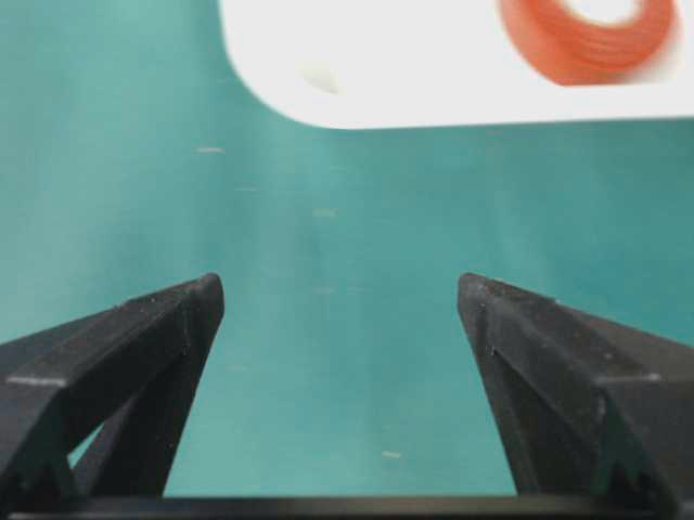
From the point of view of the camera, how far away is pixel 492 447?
0.245 m

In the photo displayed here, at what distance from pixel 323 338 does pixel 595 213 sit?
11.9 cm

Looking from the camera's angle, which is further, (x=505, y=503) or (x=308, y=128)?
(x=308, y=128)

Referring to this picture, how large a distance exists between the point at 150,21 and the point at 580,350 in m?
0.223

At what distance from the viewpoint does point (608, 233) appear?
0.901 ft

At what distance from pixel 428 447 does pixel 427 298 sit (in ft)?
0.172

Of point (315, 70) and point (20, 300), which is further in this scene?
point (315, 70)

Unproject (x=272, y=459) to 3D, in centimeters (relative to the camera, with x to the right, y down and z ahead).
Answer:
(-2.3, 6.2, 23.2)

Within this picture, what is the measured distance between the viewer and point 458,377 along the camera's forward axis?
249 millimetres

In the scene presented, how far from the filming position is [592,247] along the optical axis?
0.892 ft

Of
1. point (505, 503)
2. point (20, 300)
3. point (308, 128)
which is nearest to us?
point (505, 503)

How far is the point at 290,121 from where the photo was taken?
10.35 inches

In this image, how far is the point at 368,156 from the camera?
0.265 meters

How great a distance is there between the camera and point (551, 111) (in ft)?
0.773

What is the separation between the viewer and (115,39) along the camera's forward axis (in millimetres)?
259

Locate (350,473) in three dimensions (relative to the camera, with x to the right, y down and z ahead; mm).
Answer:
(3, 68, 235)

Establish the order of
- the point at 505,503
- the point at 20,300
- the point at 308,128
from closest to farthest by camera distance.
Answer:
1. the point at 505,503
2. the point at 20,300
3. the point at 308,128

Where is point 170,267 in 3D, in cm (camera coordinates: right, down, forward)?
(-5.9, -0.1, 24.2)

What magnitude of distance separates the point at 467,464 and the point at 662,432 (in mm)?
174

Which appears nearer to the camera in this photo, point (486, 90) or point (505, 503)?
point (505, 503)

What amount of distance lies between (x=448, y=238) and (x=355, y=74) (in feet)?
0.237

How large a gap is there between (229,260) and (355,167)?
0.059m

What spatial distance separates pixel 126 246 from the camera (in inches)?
9.49
